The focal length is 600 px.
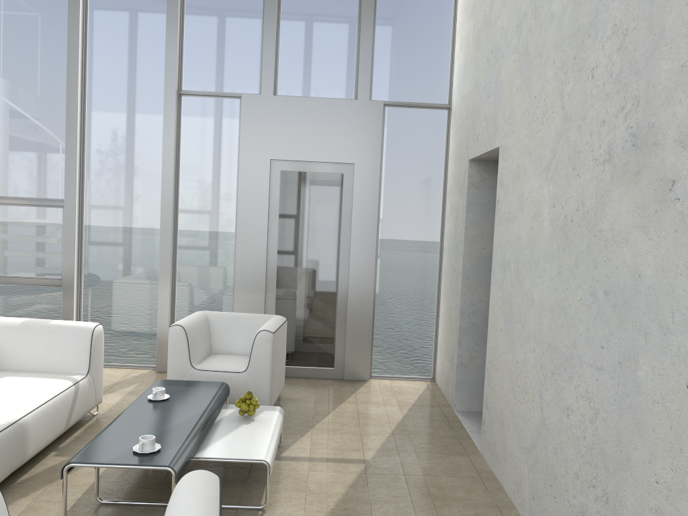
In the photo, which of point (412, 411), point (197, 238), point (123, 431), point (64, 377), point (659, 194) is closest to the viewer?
point (659, 194)

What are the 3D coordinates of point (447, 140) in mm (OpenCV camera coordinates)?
(1012, -1150, 5809)

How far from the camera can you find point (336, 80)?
18.9 ft

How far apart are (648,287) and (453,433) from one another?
2.72 metres

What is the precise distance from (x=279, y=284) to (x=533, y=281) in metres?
3.05

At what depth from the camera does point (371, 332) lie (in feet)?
19.3

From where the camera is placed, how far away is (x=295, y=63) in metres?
5.74

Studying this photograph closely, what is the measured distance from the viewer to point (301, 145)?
567cm

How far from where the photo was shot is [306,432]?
14.3 feet

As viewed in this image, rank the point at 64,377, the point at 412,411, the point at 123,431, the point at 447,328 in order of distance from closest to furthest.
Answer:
1. the point at 123,431
2. the point at 64,377
3. the point at 412,411
4. the point at 447,328

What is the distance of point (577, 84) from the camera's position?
275cm

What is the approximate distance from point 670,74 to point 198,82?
15.2ft

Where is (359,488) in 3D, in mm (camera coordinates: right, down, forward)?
(92, 1344, 3469)

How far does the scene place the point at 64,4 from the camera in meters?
5.66

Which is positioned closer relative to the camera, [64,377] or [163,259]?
[64,377]

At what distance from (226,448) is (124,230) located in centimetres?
323

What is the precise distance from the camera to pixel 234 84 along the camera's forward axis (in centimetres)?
574

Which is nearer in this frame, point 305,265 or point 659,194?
point 659,194

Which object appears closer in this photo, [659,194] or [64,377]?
[659,194]

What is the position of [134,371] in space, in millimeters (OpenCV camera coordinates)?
(-2035, 1097, 5774)

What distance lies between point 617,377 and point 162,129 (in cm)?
467

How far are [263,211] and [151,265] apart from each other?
4.03 feet

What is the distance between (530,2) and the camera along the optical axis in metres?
3.49
